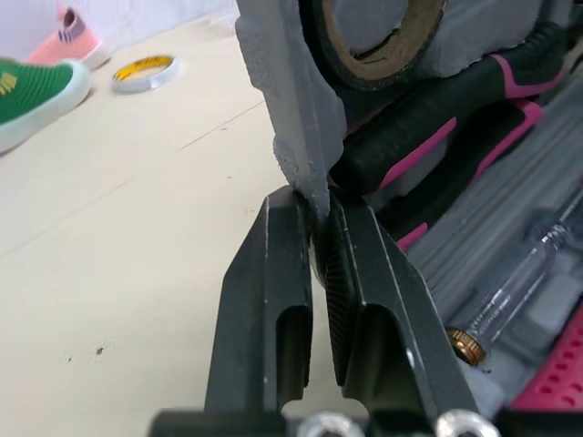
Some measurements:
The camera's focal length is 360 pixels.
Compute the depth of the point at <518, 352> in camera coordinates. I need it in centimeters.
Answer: 11.0 centimeters
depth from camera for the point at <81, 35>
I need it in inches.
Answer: 19.2 inches
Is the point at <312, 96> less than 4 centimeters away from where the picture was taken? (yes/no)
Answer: No
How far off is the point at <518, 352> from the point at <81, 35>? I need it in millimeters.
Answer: 601 millimeters
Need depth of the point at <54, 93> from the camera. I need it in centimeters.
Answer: 38.2 centimeters
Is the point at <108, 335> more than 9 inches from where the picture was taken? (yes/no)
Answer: No
